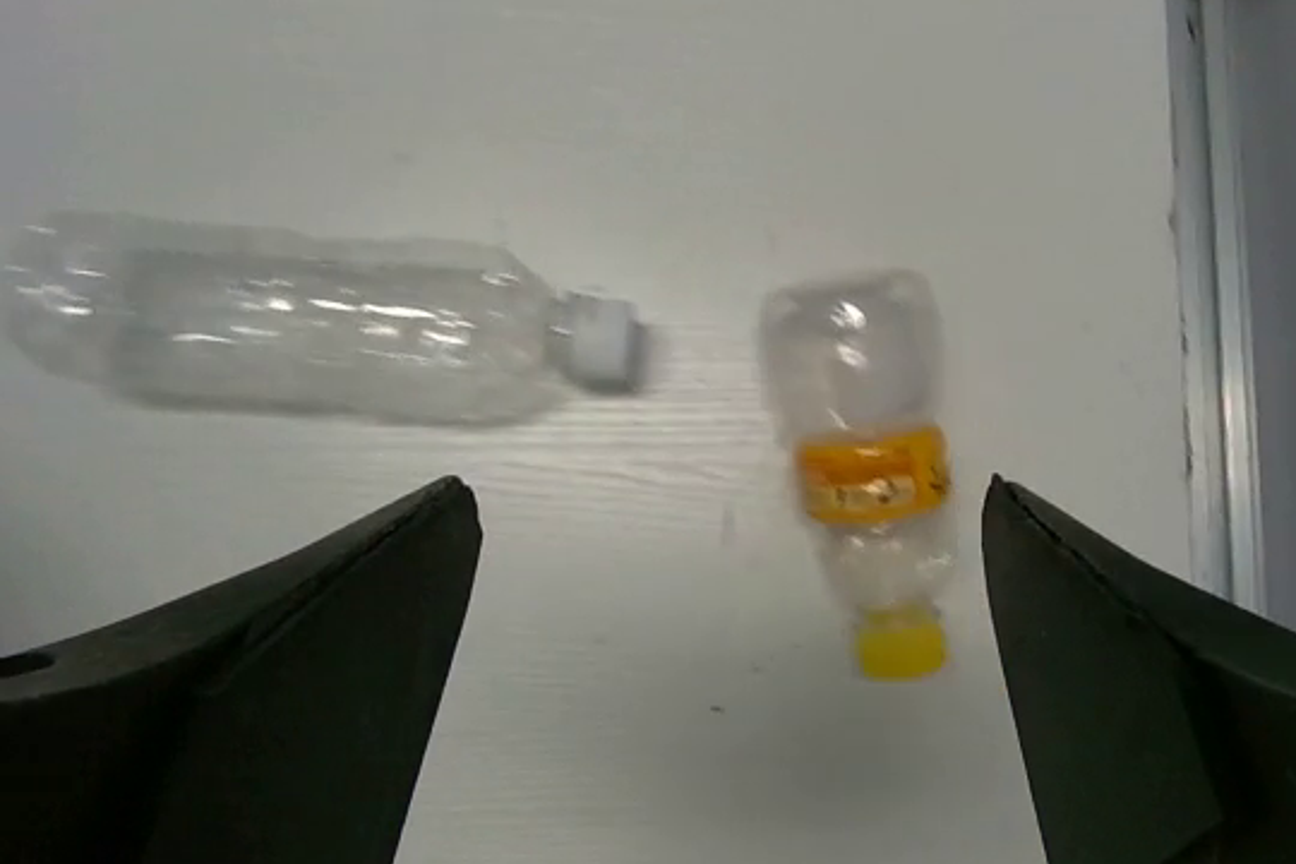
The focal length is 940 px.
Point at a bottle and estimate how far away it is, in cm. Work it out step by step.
Position in the image: (162, 313)
Opposite edges: (316, 412), (330, 240)
Apparent span = sqrt((330 - 316)^2 + (412 - 240)^2) = 173 px
True span: about 6.9 cm
Distance from the camera = focal length * true span / apparent span = 940 * 6.9 / 173 = 37.5 cm
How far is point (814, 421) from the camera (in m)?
0.331
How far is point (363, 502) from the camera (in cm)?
36.3
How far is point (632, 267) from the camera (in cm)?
37.7
